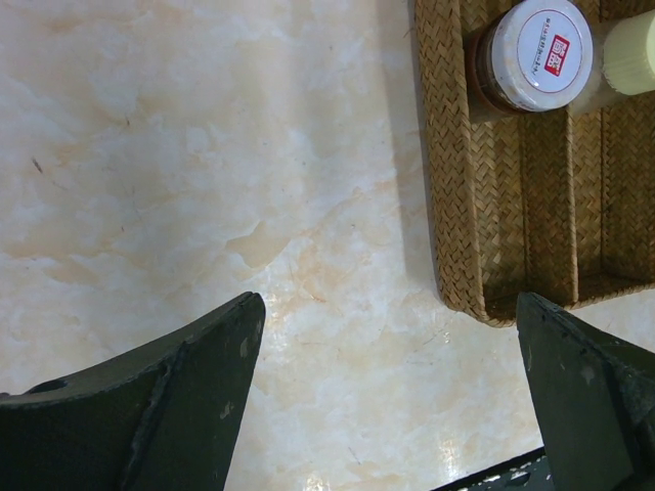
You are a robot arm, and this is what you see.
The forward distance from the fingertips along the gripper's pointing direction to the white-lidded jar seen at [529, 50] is 15.7 centimetres.
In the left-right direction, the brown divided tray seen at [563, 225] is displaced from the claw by 12.8 centimetres to the right.
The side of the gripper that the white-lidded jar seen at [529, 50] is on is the right.
